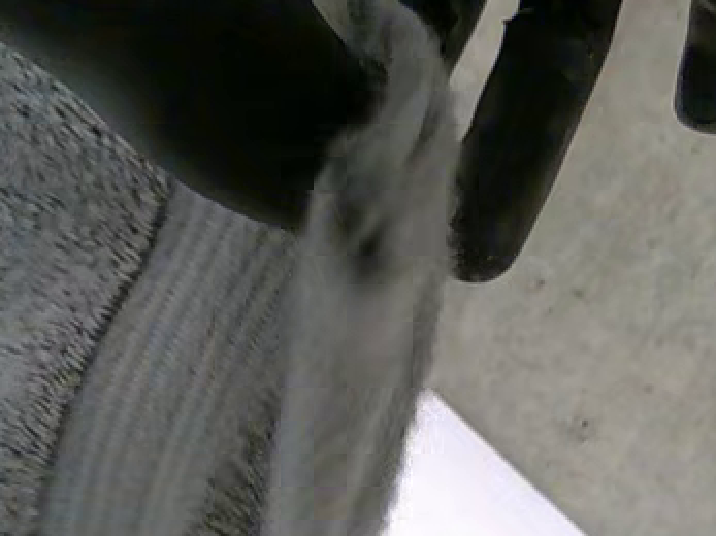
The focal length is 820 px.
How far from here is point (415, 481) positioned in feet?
2.032

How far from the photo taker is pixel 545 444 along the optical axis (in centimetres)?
72.2

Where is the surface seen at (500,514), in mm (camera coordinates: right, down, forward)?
(115, 201, 639)

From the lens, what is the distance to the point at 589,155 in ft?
2.346

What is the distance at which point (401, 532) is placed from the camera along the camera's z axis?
0.550 meters

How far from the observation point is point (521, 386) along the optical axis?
2.424 ft

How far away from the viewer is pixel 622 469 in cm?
67.9

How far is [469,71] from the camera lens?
78.9 cm

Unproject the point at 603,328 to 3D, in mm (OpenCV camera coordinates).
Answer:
(217, 53, 697)

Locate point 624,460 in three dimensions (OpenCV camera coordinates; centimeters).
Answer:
(23.2, 16.8, 67.8)

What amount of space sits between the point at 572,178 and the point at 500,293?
0.411 ft

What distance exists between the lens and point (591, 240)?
709mm

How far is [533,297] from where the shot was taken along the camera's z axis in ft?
2.419
